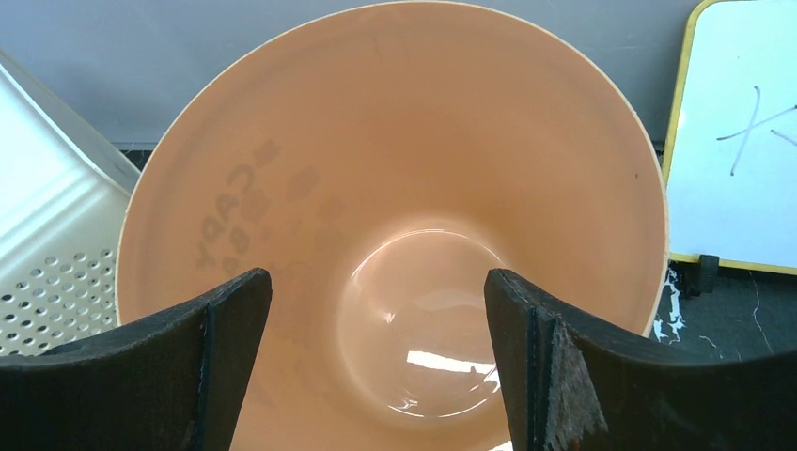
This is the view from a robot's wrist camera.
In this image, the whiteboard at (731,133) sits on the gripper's right.
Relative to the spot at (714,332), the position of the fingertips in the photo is higher.
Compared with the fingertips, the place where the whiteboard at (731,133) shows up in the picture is higher.
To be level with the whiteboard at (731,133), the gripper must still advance 17.7 centimetres.
